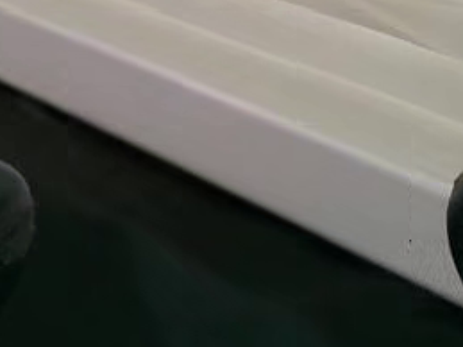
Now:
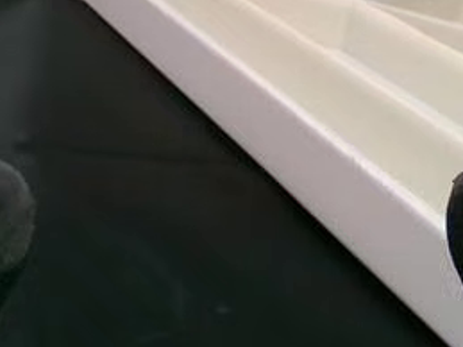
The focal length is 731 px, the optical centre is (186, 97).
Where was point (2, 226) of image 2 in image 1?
on the gripper
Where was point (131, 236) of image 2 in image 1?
out of view
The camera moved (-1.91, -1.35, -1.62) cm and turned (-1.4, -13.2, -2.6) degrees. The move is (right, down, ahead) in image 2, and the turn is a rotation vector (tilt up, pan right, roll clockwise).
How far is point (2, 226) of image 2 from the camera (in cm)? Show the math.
Match in image 1: it moves with the camera, so can't triangulate
Depth ≈ 8.7 cm
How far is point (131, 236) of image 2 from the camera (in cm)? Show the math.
Match in image 1: out of view, so can't triangulate
Depth ≈ 23.7 cm
